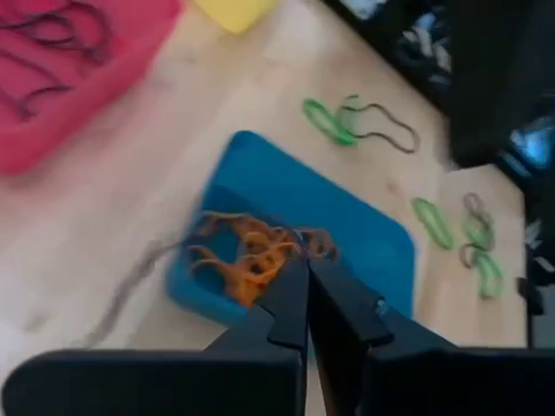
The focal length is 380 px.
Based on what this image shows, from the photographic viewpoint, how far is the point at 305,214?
1.097 ft

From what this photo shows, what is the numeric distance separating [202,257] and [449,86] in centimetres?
22.9

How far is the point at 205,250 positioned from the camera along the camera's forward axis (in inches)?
11.22

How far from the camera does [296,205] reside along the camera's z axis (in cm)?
32.8

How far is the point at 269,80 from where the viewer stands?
412 mm

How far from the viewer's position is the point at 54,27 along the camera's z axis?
11.71 inches

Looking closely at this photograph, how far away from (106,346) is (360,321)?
0.22 metres

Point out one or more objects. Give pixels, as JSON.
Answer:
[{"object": "dark rubber band", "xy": [117, 304]}]

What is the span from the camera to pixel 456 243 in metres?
0.47

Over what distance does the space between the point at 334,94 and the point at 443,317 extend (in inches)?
11.33

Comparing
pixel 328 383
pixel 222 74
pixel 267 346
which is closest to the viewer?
pixel 267 346

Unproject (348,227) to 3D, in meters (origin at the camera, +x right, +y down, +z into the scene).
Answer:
(0.064, 0.017, 0.339)

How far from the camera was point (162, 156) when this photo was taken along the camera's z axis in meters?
0.31

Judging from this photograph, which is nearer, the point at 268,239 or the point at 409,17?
the point at 268,239

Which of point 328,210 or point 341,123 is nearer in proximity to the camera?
point 328,210

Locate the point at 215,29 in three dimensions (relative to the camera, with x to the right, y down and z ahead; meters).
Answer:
(-0.067, -0.191, 0.400)

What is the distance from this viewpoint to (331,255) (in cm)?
35.5

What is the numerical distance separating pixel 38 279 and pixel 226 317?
119 millimetres
